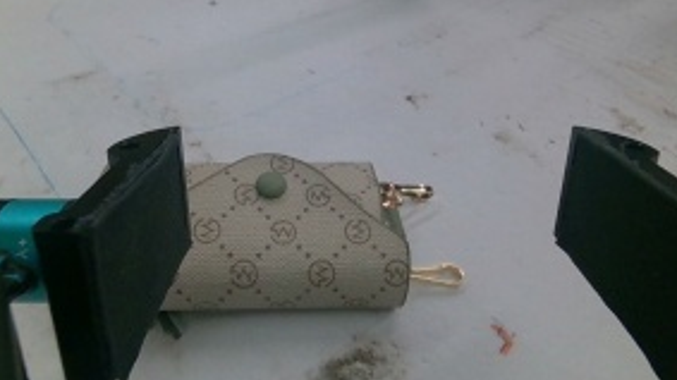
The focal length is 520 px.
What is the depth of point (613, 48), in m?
0.342
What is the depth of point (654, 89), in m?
0.308
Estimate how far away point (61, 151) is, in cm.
23.2
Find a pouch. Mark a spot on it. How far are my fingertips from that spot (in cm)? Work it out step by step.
Where the fingertips would meet: at (372, 187), depth ≈ 11.4 cm
Pouch: at (300, 249), depth ≈ 16.7 cm
Ahead = object depth - fingertip depth = 16.7 - 11.4 = 5.3 cm
Right of the fingertips ≈ -1.9 cm
Down from the fingertips ≈ 2.4 cm
Distance = sqrt(ahead^2 + right^2 + down^2) = sqrt(5.3^2 + (-1.9)^2 + 2.4^2) = 6.1 cm
